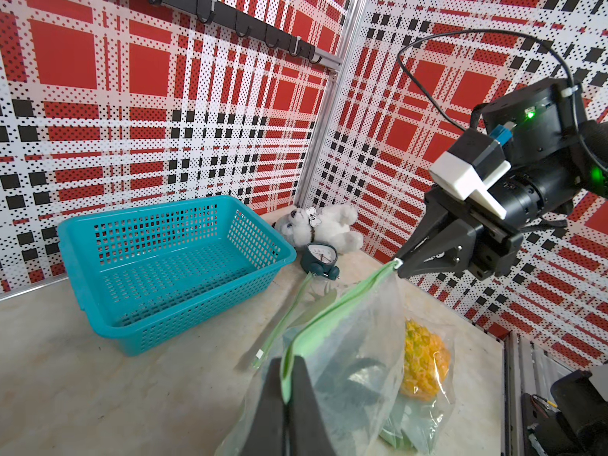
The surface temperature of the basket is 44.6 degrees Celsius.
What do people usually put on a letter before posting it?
A postage stamp

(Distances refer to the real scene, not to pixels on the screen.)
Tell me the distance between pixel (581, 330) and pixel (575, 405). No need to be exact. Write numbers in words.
thirty-six centimetres

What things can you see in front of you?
I can see a plastic basket, a white plush toy, a small round dial, clear bags, one with yellow-orange contents, and a robot arm.

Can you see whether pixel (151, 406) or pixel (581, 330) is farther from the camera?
pixel (581, 330)

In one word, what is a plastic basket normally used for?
Storage

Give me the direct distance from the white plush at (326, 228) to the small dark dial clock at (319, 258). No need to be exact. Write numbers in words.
nine centimetres

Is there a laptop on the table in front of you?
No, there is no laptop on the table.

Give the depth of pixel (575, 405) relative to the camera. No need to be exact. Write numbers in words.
forty-one centimetres

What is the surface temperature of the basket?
The basket's surface temperature is 44.6 degrees Celsius.

